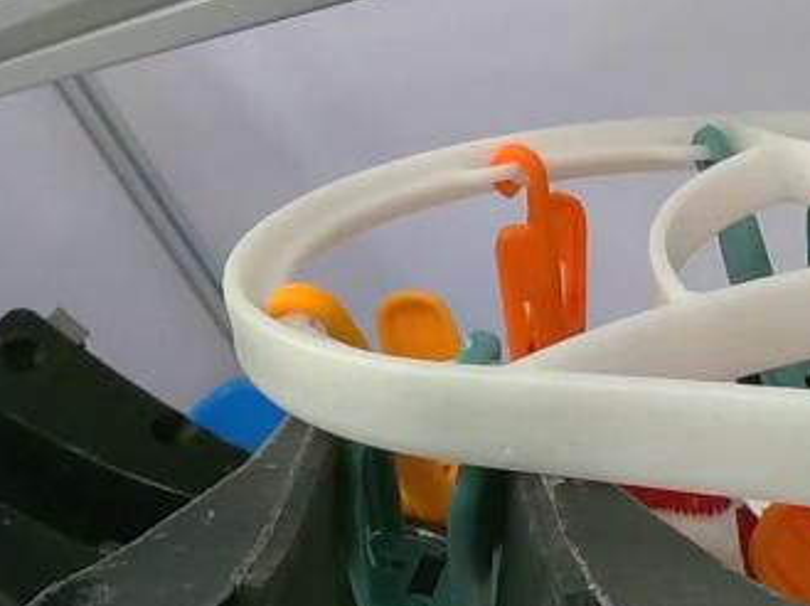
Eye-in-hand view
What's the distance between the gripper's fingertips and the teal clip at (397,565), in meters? 0.024 m
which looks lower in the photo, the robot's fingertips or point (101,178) the robot's fingertips
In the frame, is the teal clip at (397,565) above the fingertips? no
